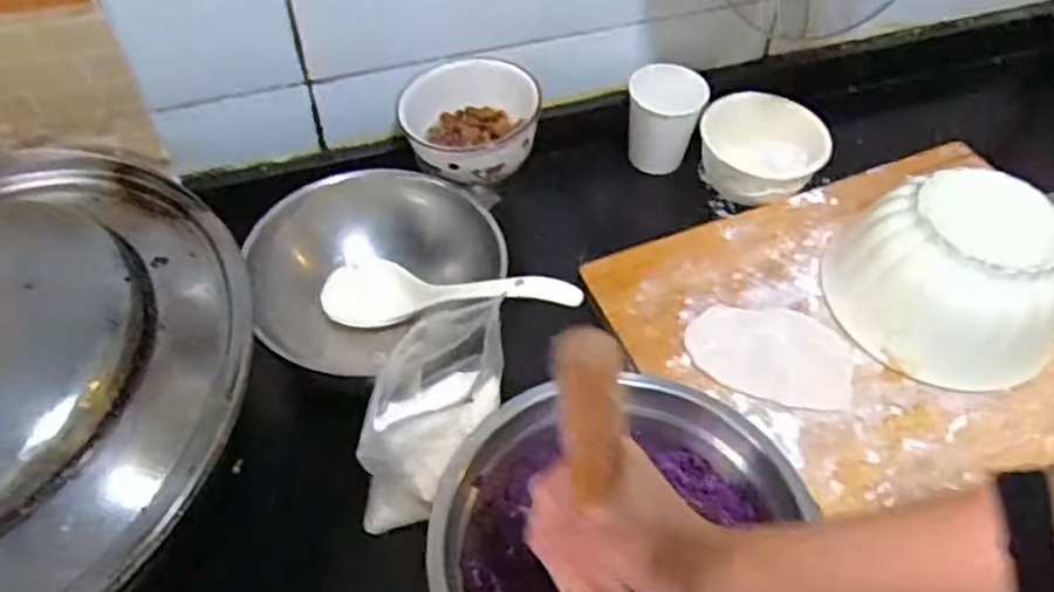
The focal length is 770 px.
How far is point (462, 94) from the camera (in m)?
0.626
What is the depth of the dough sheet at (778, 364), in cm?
61.1
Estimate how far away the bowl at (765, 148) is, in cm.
73.1
